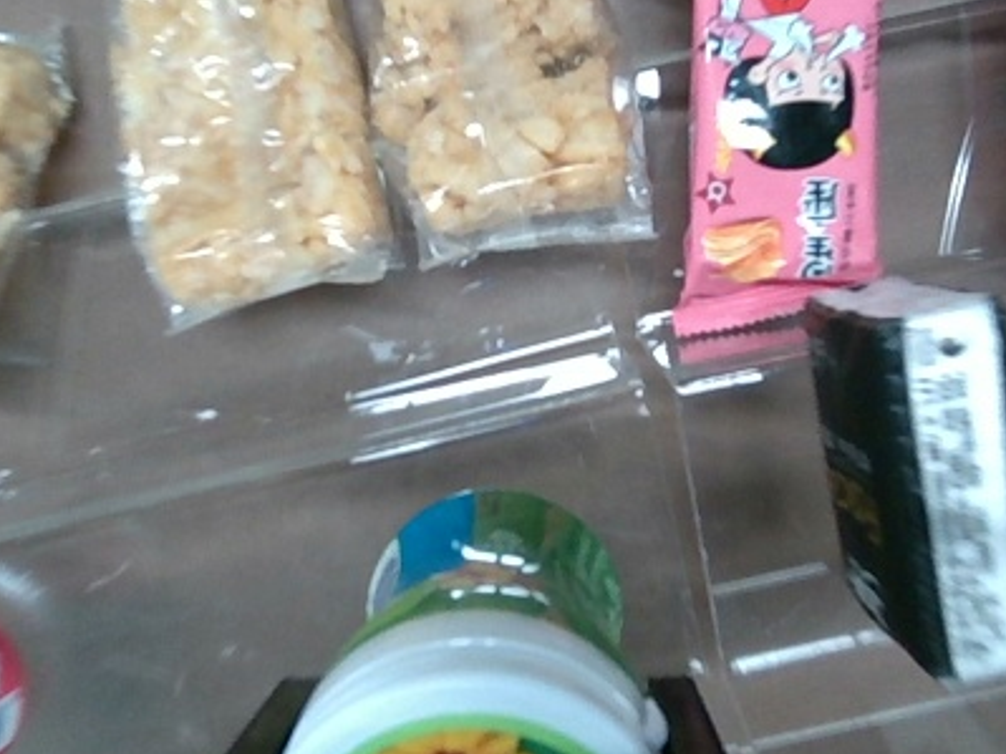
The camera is 12.5in above the table.
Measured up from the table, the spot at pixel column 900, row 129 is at 0.0in.
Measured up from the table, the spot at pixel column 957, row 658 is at 5.5in.
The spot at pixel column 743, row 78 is 2.6in above the table.
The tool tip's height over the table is 6.7in.
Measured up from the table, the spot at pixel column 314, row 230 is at 2.1in.
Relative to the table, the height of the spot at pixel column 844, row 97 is 2.6in.
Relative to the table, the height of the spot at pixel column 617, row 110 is 1.9in.
